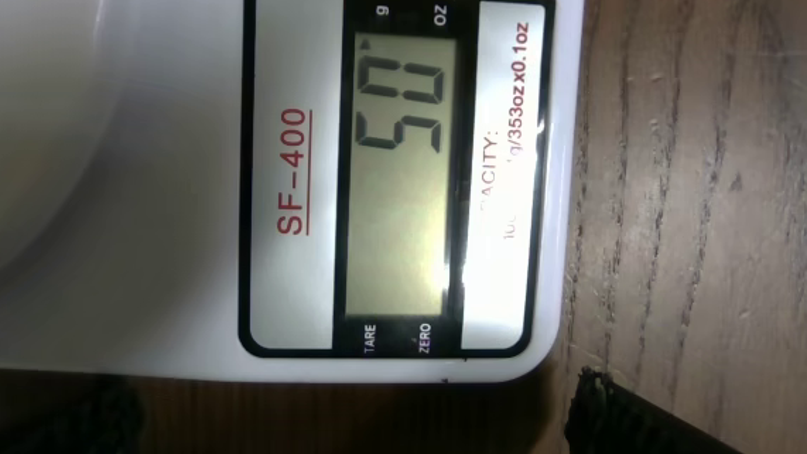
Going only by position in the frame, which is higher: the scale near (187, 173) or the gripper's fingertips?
The scale near (187, 173).
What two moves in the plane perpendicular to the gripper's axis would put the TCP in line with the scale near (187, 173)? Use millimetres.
31 mm to the left, then 46 mm up.
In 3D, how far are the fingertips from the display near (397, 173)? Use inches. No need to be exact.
Approx. 2 in.
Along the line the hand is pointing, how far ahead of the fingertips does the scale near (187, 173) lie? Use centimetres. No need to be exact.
Approx. 1 cm.
